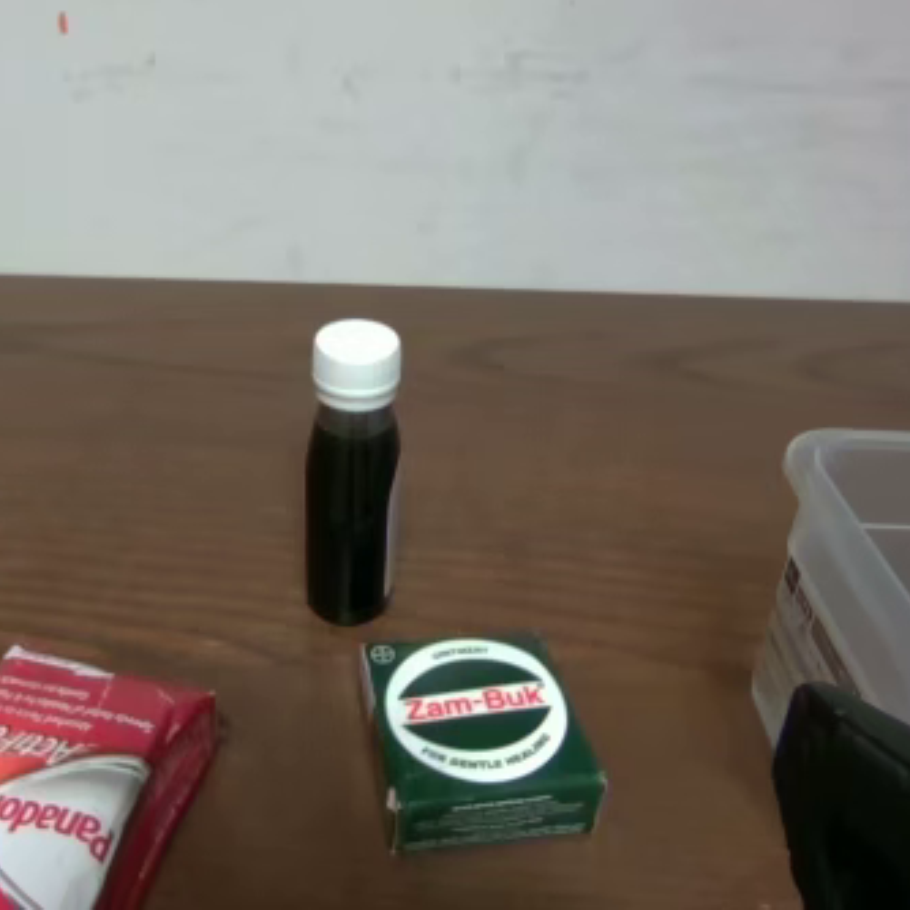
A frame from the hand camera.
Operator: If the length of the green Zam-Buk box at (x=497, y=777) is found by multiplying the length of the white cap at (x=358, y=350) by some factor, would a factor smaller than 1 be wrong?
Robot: Yes.
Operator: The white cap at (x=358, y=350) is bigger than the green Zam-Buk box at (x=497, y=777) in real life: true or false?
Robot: False.
